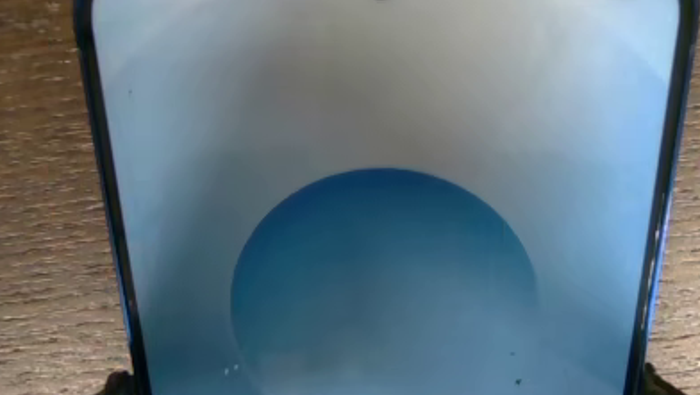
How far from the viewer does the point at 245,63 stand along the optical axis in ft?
0.227

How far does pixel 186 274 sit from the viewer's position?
0.260 ft

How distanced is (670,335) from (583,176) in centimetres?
4.1

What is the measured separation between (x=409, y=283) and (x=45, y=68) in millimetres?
60

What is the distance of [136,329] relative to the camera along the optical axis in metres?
0.083

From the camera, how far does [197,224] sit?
0.252 feet

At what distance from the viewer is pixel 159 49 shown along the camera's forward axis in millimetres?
69

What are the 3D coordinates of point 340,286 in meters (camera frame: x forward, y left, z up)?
(0.079, 0.001, -0.012)

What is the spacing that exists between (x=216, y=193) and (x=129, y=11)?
0.92 inches

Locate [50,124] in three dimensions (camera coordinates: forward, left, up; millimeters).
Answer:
(88, 44, 11)

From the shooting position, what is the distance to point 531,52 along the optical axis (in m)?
0.066

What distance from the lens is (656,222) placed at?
0.072 meters

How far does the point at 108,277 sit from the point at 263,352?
1.22 inches

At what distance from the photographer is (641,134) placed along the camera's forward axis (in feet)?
0.223

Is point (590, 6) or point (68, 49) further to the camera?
point (68, 49)

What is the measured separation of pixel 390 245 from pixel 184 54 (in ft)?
0.113

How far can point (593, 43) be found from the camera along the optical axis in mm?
65

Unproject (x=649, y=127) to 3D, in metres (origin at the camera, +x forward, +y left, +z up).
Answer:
(0.068, -0.036, 0.008)
